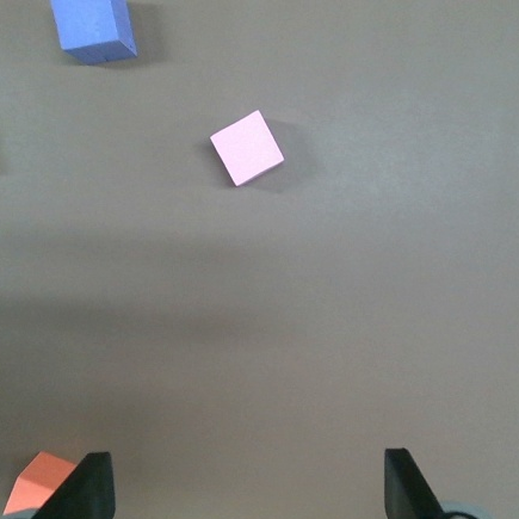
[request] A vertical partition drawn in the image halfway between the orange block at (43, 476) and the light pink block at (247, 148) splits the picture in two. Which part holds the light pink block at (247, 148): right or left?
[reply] right
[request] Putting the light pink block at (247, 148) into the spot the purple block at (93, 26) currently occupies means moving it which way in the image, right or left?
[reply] left
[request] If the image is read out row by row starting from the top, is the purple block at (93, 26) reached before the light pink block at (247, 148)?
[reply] yes
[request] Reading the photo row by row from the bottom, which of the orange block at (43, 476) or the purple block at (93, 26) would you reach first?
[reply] the orange block
